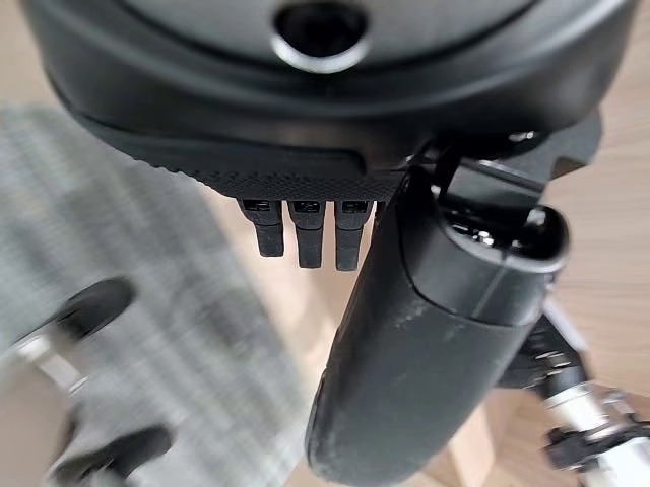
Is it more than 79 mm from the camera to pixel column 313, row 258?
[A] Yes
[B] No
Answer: [A]
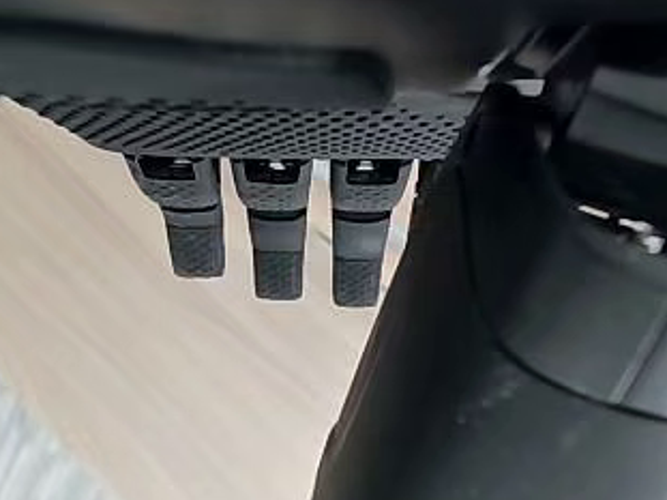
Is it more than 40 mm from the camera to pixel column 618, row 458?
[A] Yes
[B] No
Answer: [A]
